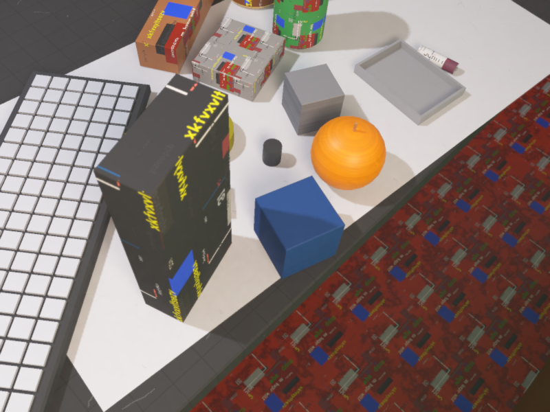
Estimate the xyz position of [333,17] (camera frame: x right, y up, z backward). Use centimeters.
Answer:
(7.5, 24.1, -67.6)

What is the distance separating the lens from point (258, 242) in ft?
1.623

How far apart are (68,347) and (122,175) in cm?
21.0

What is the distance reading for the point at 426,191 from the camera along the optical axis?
1.548 meters

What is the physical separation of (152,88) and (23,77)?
144 mm

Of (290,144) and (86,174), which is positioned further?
(290,144)

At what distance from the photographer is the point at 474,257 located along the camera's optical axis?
143.9 cm

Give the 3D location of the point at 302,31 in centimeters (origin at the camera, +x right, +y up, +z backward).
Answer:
(3.2, 20.1, -61.0)

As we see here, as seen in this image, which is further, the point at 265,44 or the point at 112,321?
the point at 265,44

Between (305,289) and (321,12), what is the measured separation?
1.053 ft

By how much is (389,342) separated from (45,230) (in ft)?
3.309

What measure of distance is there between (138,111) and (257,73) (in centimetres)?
13.4

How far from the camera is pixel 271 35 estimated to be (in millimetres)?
609

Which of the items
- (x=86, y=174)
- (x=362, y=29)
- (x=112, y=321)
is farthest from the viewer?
(x=362, y=29)

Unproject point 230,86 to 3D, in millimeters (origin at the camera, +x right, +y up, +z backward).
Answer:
(-49, 132, -584)

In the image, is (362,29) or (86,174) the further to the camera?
(362,29)

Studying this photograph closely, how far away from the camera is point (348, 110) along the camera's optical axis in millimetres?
591

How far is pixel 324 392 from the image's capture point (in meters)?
1.224

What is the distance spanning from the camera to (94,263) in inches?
18.40

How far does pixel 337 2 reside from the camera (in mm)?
692

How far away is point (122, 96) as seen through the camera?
1.840 feet

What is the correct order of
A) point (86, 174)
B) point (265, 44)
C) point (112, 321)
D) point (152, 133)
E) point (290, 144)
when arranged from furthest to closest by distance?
point (265, 44), point (290, 144), point (86, 174), point (112, 321), point (152, 133)

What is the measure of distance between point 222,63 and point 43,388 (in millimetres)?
365
